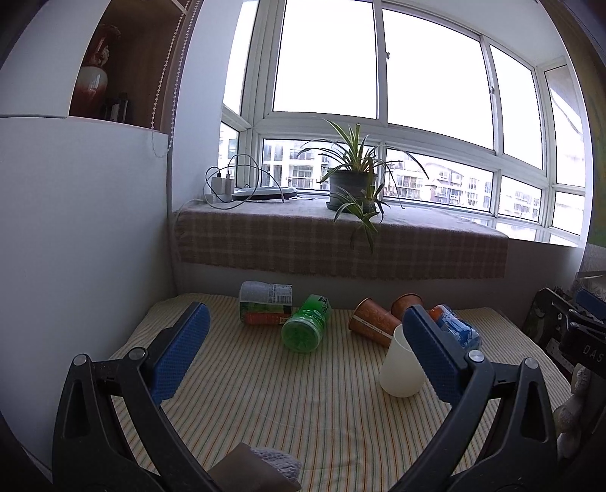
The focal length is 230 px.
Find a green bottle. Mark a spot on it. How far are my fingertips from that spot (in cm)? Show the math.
Where the fingertips would meet: pixel (302, 305), depth ≈ 13.1 cm
Green bottle: pixel (303, 328), depth ≈ 35.0 cm
Ahead = object depth − fingertip depth = 35.0 − 13.1 = 21.9 cm
Right of the fingertips ≈ 0.2 cm
Down from the fingertips ≈ 9.7 cm
Straight-line distance = √(ahead² + right² + down²) = √(21.9² + 0.2² + 9.7²) = 24.0 cm
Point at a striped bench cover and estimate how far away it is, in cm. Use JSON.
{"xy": [320, 407], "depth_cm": 25.7}
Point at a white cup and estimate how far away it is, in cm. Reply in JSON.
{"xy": [402, 378], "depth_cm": 25.6}
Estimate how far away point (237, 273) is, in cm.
55.0
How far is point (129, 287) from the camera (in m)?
0.381
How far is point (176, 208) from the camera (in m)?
0.538
